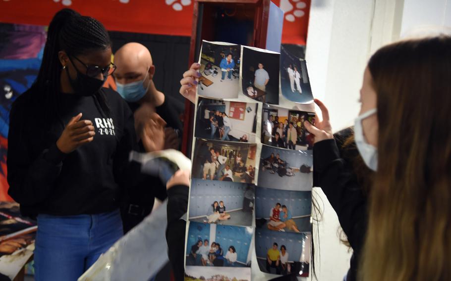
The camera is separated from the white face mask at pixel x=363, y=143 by 1.3 m.
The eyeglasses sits 1.7 m from the camera.
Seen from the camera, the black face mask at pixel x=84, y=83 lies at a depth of 1.7 m.
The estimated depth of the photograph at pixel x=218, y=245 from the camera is 1.4 m.
